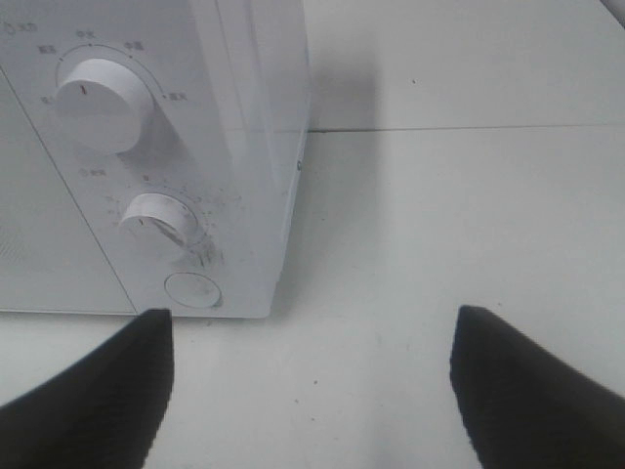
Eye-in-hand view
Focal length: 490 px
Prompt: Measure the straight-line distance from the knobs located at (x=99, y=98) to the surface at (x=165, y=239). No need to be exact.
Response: Roughly 8 centimeters.

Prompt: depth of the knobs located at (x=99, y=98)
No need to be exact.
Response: About 20 centimeters from the camera.

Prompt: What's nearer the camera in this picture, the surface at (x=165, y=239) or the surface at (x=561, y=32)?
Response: The surface at (x=165, y=239) is closest.

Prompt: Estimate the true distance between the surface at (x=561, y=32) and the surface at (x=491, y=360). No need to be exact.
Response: Estimated: 67 centimeters.

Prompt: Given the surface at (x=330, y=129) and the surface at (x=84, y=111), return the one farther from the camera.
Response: The surface at (x=330, y=129) is the farther one.

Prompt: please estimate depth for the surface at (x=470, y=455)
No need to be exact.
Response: Maybe 27 centimeters.

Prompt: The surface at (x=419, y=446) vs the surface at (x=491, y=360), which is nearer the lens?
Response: The nearer one is the surface at (x=491, y=360).

